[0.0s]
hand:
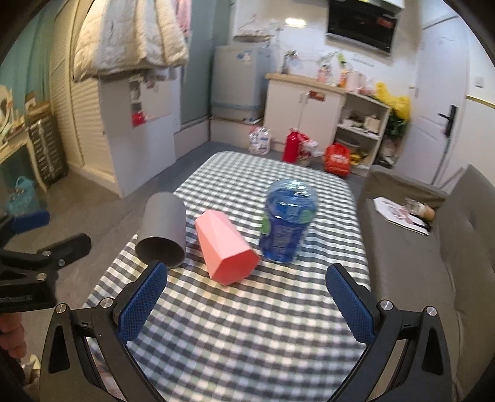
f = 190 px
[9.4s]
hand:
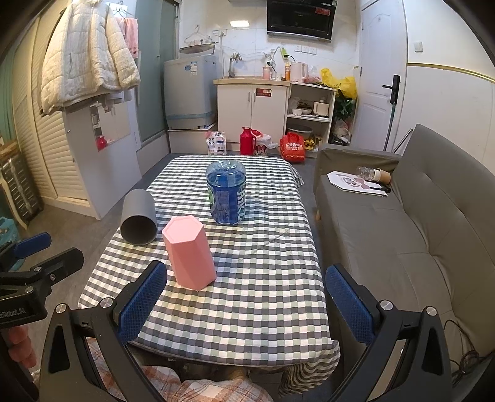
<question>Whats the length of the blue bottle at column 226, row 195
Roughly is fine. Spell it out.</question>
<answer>Twelve centimetres</answer>
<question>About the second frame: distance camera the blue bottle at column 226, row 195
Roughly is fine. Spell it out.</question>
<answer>Thirty-three centimetres</answer>
